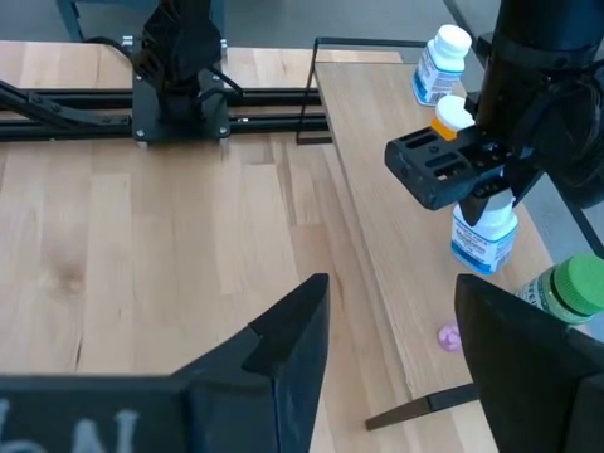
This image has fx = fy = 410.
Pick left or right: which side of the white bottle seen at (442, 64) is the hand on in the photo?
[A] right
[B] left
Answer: [B]
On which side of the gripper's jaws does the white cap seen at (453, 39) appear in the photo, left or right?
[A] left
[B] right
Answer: [B]
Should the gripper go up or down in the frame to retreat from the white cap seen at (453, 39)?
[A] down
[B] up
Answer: [A]
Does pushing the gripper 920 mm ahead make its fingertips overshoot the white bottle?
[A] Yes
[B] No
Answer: [A]
